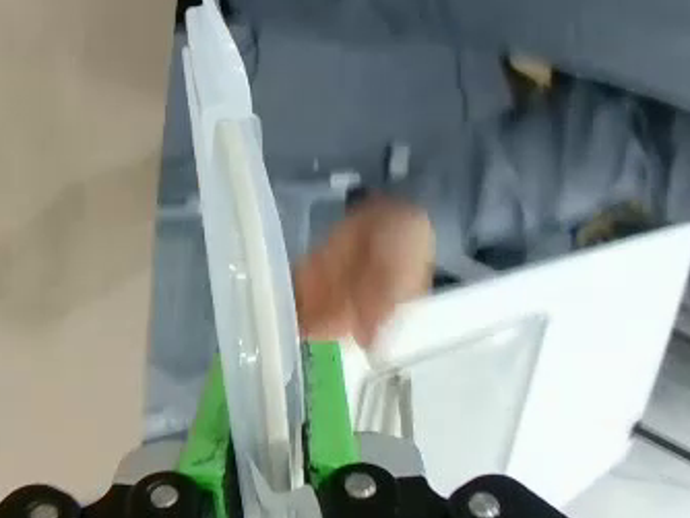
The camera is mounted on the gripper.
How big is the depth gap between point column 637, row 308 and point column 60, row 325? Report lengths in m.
0.81
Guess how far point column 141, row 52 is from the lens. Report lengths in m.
0.49
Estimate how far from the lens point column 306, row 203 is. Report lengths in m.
1.75
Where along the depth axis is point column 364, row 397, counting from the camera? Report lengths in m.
0.84
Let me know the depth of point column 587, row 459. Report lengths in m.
1.42
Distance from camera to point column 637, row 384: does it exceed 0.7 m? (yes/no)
Yes.
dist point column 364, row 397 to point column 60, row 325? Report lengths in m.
0.41
